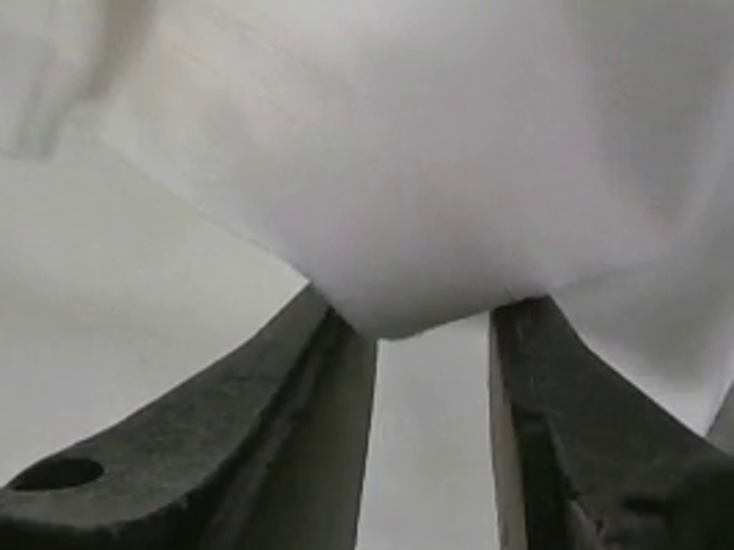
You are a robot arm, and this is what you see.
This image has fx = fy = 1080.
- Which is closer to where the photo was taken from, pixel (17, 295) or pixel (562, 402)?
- The closer one is pixel (562, 402).
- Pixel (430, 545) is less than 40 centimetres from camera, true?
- yes
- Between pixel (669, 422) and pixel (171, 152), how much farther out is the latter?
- Estimated 5.7 centimetres.
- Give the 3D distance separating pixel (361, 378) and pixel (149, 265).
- I'd say 3.7 centimetres.
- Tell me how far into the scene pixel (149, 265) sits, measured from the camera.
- Roughly 16.2 centimetres from the viewpoint.
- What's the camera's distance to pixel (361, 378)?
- Pixel (361, 378) sits about 14.8 centimetres away.
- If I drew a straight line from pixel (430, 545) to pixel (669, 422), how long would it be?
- 10.9 centimetres
